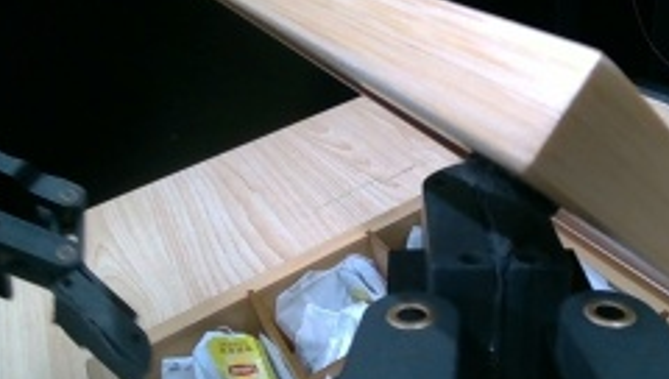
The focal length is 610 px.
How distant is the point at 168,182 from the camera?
1.906ft

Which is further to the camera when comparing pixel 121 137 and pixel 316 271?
pixel 121 137

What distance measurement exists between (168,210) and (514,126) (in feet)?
1.668

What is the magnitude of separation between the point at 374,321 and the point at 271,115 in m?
1.173

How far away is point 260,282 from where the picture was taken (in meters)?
0.320

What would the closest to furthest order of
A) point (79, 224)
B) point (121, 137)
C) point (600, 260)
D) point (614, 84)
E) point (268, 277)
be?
1. point (614, 84)
2. point (79, 224)
3. point (600, 260)
4. point (268, 277)
5. point (121, 137)

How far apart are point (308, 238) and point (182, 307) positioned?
9.8cm

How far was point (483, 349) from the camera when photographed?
0.251 feet

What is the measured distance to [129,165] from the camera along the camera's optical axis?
113.3 cm

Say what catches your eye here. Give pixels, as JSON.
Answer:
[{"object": "box lid", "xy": [461, 73]}]

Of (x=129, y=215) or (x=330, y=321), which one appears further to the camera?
(x=129, y=215)

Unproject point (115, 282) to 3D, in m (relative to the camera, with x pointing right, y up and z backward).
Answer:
(-0.159, -0.069, -0.477)

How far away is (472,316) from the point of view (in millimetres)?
77

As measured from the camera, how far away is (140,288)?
462mm

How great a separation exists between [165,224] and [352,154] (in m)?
0.167

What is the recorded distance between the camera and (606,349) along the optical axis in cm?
6.1

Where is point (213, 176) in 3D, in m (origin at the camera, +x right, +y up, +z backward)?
(-0.107, 0.012, -0.572)

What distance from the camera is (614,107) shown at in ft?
0.189
